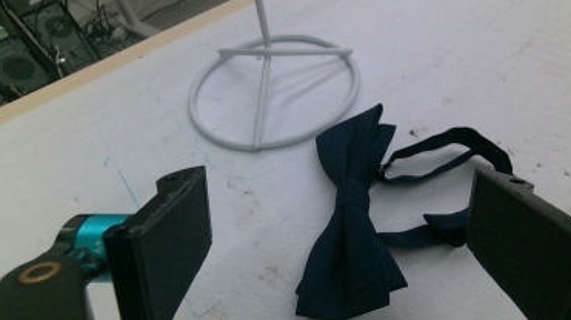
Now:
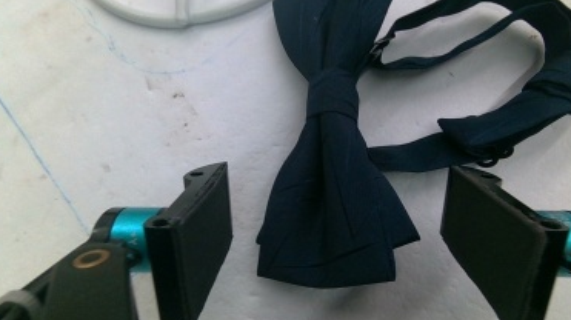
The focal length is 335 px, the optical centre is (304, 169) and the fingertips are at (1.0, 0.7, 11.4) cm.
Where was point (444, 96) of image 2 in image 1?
[429, 202]
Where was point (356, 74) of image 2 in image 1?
[368, 183]
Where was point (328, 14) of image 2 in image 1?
[351, 146]
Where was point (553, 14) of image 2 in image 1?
[496, 152]
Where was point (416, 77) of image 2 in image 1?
[410, 188]
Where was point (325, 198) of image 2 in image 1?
[345, 258]
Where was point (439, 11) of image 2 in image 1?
[423, 147]
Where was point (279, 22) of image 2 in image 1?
[319, 150]
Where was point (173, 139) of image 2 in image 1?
[242, 220]
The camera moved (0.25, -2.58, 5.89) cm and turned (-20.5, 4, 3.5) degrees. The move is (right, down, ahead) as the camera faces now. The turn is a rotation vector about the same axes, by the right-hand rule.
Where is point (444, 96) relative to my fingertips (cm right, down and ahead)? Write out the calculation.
In image 1: (429, 202)
Lens distortion: small
With the camera's turn undone = (429, 202) rotated by (20.5, -4, -3.5) degrees = (405, 73)
Shift in x = 405 - 444 = -39 px
Pixels from centre = 405 - 304 = 101 px
Depth = (focal length * move right - pixels from centre * move ahead) / shift = (335 * 0.25 - 101 * 5.89) / (-39) = (83.75 - 594.89) / (-39) = -511.14 / (-39) = 13.1 cm
Right of the camera = (x - centre x) * depth / focal length = (444 - 304) * 13.1 / 335 = 5.5 cm
Down from the camera = (y - centre y) * depth / focal length = (96 - 169) * 13.1 / 335 = -2.9 cm
Offset = (right, down, depth) - fingertips = (5.5, -2.9, 13.1) - (1.0, 0.7, 11.4) = (4.5, -3.6, 1.7) cm
Between the fingers? no
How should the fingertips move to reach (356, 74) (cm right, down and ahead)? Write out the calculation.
In image 1: (368, 183)
Lens distortion: small
With the camera's turn undone = (368, 183) rotated by (20.5, -4, -3.5) degrees = (343, 57)
Shift in y = 57 - 74 = -17 px
Pixels from centre = 57 - 169 = -112 px
Depth = (focal length * move down - pixels from centre * move ahead) / shift = (335 * (-2.58) - (-112) * 5.89) / (-17) = (-864.3 - (-659.68)) / (-17) = -204.62 / (-17) = 12.0 cm
Right of the camera = (x - centre x) * depth / focal length = (356 - 304) * 12.0 / 335 = 1.9 cm
Down from the camera = (y - centre y) * depth / focal length = (74 - 169) * 12.0 / 335 = -3.4 cm
Offset = (right, down, depth) - fingertips = (1.9, -3.4, 12.0) - (1.0, 0.7, 11.4) = (0.9, -4.1, 0.6) cm
Between the fingers? no
